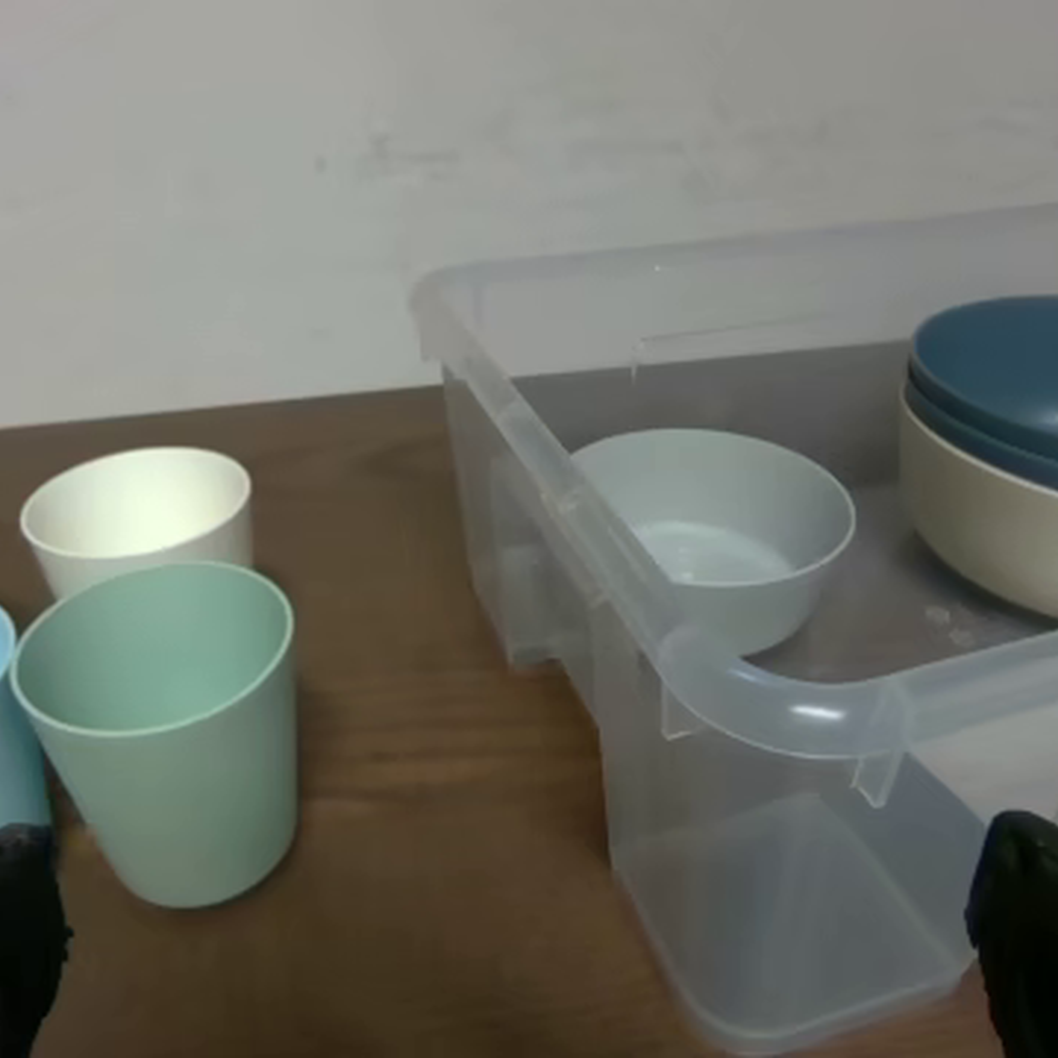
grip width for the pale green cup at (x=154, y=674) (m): 0.069
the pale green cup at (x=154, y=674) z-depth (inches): 12.2
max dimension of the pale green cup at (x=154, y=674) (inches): 4.0
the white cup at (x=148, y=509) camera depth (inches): 14.4
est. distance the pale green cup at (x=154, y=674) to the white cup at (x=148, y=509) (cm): 8.1
